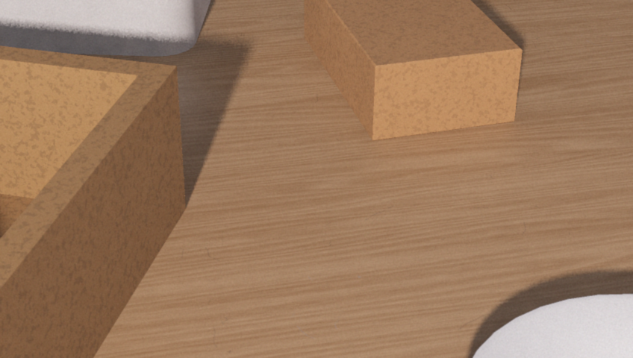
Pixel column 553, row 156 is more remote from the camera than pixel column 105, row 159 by fifteen centimetres.
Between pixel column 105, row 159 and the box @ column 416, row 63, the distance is twenty centimetres.
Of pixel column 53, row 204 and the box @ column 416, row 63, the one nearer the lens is pixel column 53, row 204.
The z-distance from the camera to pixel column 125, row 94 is forty-seven centimetres.
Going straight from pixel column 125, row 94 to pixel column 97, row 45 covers twenty-one centimetres.
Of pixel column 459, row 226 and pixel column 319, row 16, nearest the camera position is pixel column 459, row 226.
